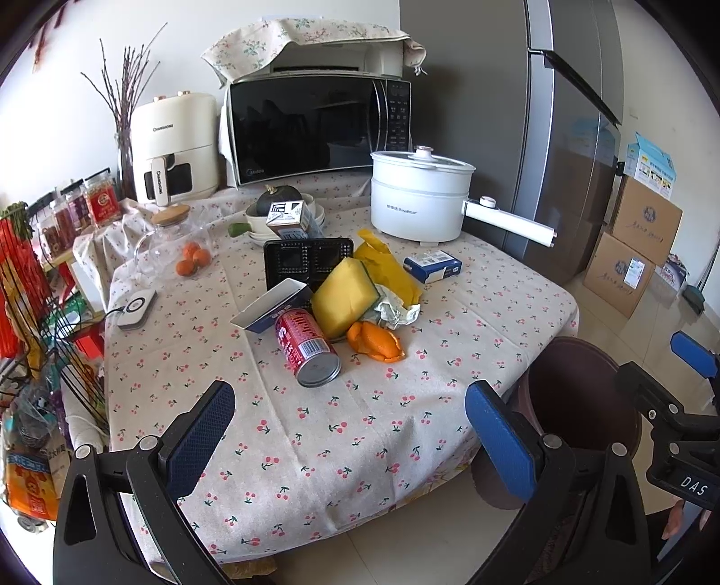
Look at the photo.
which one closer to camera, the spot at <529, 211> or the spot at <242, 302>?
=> the spot at <242, 302>
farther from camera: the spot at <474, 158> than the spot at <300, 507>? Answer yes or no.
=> yes
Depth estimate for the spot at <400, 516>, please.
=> 399 mm
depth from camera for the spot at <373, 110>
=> 553 mm
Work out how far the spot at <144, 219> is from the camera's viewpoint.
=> 498 mm
